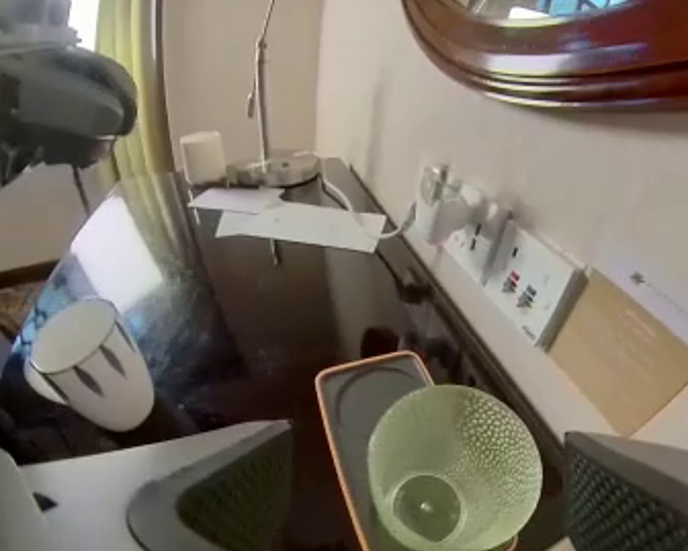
Operator: Tell me which of the spot at x=156, y=279 and the spot at x=275, y=236 sits nearer to the lens.
a) the spot at x=156, y=279
b) the spot at x=275, y=236
Robot: a
Operator: As seen in the photo, which lies farther from the camera: the spot at x=482, y=62 or the spot at x=596, y=326?
a) the spot at x=596, y=326
b) the spot at x=482, y=62
Robot: b
Operator: What's the depth to the spot at x=285, y=185?
a) 64.5 centimetres
b) 123.2 centimetres
c) 33.7 centimetres
Robot: a
